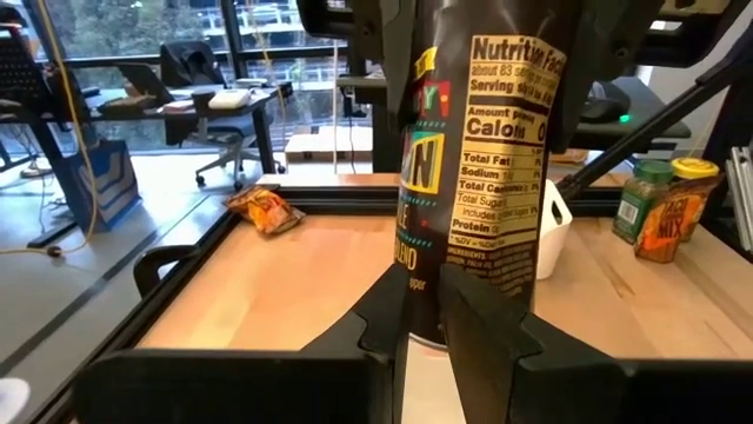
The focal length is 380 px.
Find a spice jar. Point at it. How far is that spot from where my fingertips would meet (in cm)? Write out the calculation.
Where the fingertips would meet: pixel (415, 282), depth ≈ 11.0 cm
Spice jar: pixel (647, 186), depth ≈ 48.0 cm
Forward = object depth − fingertip depth = 48.0 − 11.0 = 37.0 cm
Right of the fingertips ≈ 33.0 cm
Down from the fingertips ≈ -5.6 cm
Distance = √(forward² + right² + down²) = √(37.0² + 33.0² + (-5.6)²) = 49.9 cm
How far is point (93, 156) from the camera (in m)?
2.245
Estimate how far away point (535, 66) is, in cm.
10.4
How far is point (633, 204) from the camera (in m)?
0.505
